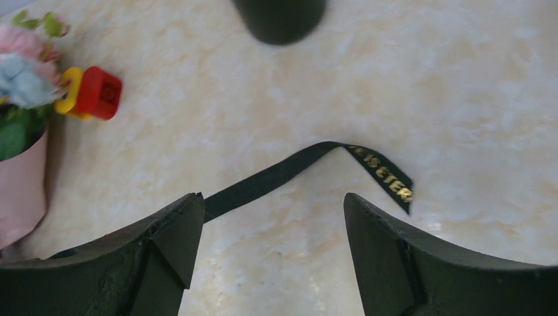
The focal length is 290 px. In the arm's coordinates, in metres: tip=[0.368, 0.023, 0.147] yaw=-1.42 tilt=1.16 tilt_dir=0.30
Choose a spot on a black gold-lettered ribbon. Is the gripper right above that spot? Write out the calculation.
Black gold-lettered ribbon: pixel (256, 185)
Spot straight below the gripper: (318, 216)
Error right in the picture ≈ -0.062 m
Error up in the picture ≈ 0.032 m
Picture right, in the arm's axes = (cos(yaw), sin(yaw)) = (cos(-1.42), sin(-1.42)) = (0.150, -0.989)
Picture up, in the arm's axes = (-sin(yaw), cos(yaw)) = (0.989, 0.150)
Move = error right × picture right + error up × picture up = -0.062 × (0.150, -0.989) + 0.032 × (0.989, 0.150) = (0.022, 0.066) m
New position = tip + move = (0.368, 0.023) + (0.022, 0.066) = (0.390, 0.089) m
Length of the move = √(0.022² + 0.066²) = 0.070 m
Lined up (within 0.02 m)? 0.070 ≥ 0.02, so no
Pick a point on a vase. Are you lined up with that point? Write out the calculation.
Vase: pixel (279, 20)
Spot straight below the gripper: (318, 216)
Error right in the picture ≈ -0.020 m
Error up in the picture ≈ 0.185 m
Picture right, in the arm's axes = (cos(yaw), sin(yaw)) = (cos(-1.42), sin(-1.42)) = (0.150, -0.989)
Picture up, in the arm's axes = (-sin(yaw), cos(yaw)) = (0.989, 0.150)
Move = error right × picture right + error up × picture up = -0.020 × (0.150, -0.989) + 0.185 × (0.989, 0.150) = (0.180, 0.048) m
New position = tip + move = (0.368, 0.023) + (0.180, 0.048) = (0.548, 0.071) m
Length of the move = √(0.180² + 0.048²) = 0.186 m
Lined up (within 0.02 m)? 0.186 ≥ 0.02, so no
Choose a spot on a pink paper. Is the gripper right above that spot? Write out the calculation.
Pink paper: pixel (22, 169)
Spot straight below the gripper: (318, 216)
Error right in the picture ≈ -0.332 m
Error up in the picture ≈ 0.056 m
Picture right, in the arm's axes = (cos(yaw), sin(yaw)) = (cos(-1.42), sin(-1.42)) = (0.150, -0.989)
Picture up, in the arm's axes = (-sin(yaw), cos(yaw)) = (0.989, 0.150)
Move = error right × picture right + error up × picture up = -0.332 × (0.150, -0.989) + 0.056 × (0.989, 0.150) = (0.006, 0.337) m
New position = tip + move = (0.368, 0.023) + (0.006, 0.337) = (0.374, 0.360) m
Length of the move = √(0.006² + 0.337²) = 0.337 m
Lined up (within 0.02 m)? 0.337 ≥ 0.02, so no
